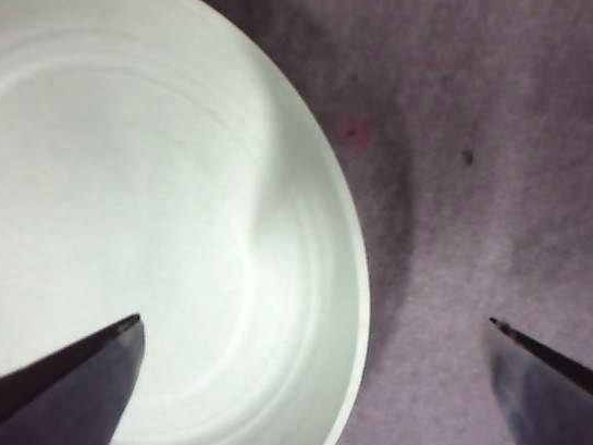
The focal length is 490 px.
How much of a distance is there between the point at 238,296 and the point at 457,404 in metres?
0.085

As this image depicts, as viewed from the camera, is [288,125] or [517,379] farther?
[288,125]

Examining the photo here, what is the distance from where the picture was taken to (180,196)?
0.176 m

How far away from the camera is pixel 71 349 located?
10.6cm

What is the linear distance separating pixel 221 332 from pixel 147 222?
0.048m

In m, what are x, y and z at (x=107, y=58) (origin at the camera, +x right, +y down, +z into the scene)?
(-0.064, -0.056, 0.173)

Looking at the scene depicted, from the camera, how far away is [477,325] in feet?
0.521

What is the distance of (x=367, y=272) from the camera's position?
15.2 cm

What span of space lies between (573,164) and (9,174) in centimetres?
19.6

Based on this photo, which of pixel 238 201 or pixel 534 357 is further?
pixel 238 201

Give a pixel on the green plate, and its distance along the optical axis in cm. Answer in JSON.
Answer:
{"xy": [130, 192], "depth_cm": 18.1}

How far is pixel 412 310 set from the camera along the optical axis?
163mm

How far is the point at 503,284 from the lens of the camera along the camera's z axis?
0.154 m

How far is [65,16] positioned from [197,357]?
12.9 cm

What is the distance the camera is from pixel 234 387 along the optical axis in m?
0.186

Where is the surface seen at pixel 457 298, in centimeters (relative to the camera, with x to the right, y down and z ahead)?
(5.3, 2.5, 15.9)

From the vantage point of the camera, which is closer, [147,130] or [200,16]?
[200,16]

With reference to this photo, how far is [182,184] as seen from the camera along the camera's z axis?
175 millimetres
